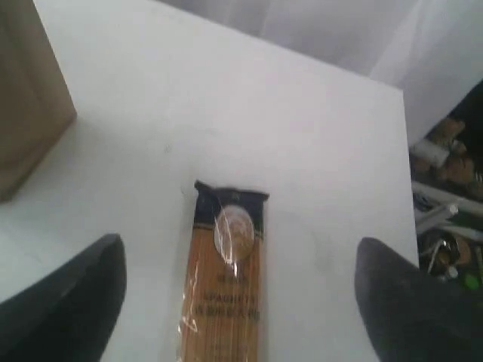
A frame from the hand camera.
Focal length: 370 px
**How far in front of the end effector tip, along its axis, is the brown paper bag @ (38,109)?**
The brown paper bag @ (38,109) is 26.0 cm ahead.

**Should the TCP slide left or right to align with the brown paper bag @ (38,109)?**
Confirmed: left.

